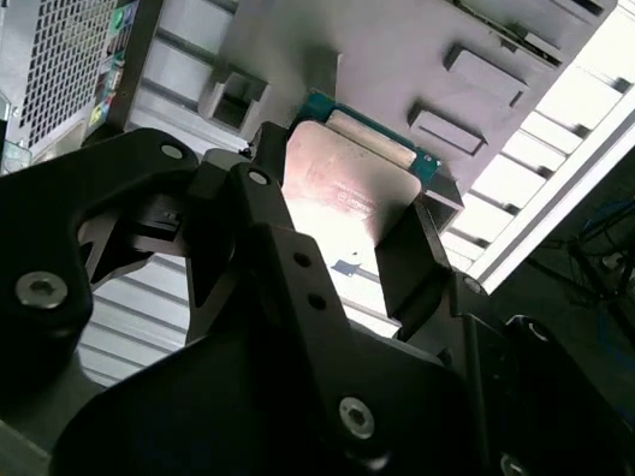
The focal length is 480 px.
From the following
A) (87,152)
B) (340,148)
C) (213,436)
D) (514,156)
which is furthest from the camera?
(514,156)

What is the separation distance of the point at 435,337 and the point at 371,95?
26.2 cm

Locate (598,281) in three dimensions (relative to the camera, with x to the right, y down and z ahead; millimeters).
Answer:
(656, 102, 1127)

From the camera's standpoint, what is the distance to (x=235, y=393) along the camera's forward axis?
0.226 feet

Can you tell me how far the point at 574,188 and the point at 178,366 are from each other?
392 mm

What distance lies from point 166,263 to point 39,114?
23.3cm

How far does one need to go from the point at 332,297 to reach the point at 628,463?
5.8 centimetres

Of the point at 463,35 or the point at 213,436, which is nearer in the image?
the point at 213,436

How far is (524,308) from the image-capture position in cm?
152.4

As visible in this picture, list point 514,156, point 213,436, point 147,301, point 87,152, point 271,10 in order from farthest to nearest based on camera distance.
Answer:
point 147,301 → point 514,156 → point 271,10 → point 87,152 → point 213,436

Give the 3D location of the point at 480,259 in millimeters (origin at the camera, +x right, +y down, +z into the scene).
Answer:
(145, 18, 430)

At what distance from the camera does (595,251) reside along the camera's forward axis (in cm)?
128.2

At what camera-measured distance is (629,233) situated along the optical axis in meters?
1.251

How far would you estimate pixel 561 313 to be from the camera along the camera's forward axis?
1.530m

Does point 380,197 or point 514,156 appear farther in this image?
point 514,156

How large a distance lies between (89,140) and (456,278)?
290mm

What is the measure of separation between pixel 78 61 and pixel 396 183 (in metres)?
0.201

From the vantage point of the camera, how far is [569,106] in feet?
1.134

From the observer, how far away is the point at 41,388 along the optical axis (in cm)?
6.3

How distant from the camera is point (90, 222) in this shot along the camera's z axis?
0.271ft

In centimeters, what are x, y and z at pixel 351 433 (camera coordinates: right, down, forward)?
(0.4, 2.5, 6.3)

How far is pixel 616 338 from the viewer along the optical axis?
159.8 centimetres

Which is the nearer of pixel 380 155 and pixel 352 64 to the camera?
pixel 380 155
